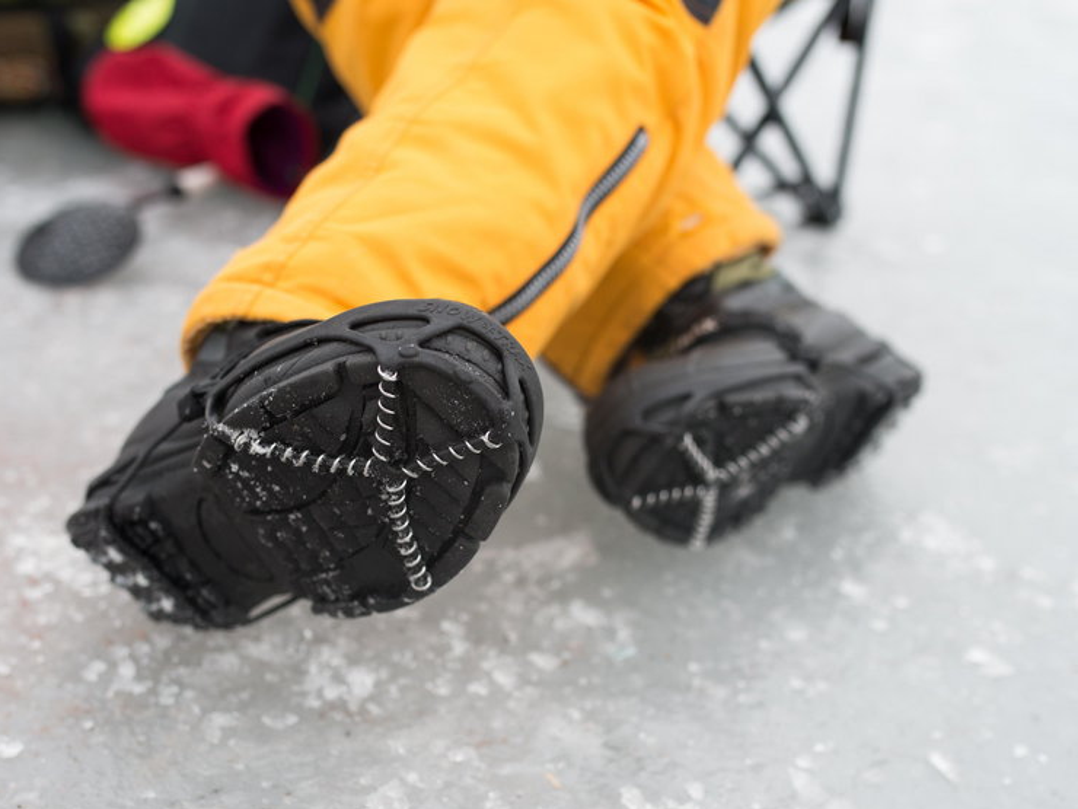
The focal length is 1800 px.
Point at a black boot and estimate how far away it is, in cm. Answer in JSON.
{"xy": [321, 467], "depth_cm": 72.9}
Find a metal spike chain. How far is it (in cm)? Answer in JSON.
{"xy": [372, 470], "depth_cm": 72.4}
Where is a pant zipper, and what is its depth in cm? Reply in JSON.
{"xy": [576, 232], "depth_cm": 82.6}
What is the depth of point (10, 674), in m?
0.840
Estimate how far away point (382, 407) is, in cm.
70.5
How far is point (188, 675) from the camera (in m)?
0.846
